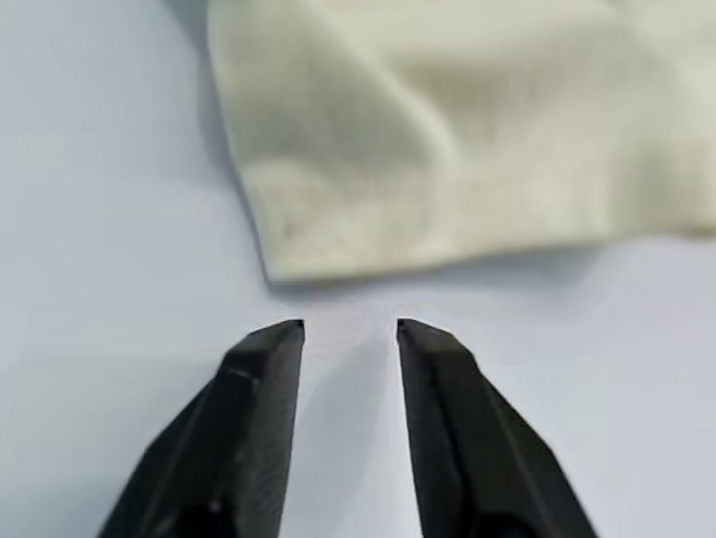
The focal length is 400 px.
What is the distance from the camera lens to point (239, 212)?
4.63 inches

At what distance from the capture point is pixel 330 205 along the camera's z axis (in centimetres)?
10.5

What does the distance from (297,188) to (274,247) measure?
0.016 metres

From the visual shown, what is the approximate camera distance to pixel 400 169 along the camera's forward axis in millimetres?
103

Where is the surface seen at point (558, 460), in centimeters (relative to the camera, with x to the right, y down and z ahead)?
(3.0, 2.9, 5.8)

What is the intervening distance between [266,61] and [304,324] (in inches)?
2.47

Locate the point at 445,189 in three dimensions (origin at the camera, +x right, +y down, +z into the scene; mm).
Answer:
(23, -20, 106)

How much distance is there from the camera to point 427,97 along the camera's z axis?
0.101 m

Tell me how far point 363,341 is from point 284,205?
0.140 feet

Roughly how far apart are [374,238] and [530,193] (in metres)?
0.042

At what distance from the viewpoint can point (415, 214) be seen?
0.349 feet

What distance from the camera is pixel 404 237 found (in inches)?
4.22

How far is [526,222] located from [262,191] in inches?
2.71

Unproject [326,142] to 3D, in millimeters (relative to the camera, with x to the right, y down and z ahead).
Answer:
(-8, -31, 102)

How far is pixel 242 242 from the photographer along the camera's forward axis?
117mm

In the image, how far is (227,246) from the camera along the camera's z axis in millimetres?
116

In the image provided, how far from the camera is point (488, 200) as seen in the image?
10.7 centimetres

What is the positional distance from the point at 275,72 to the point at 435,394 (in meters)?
0.082
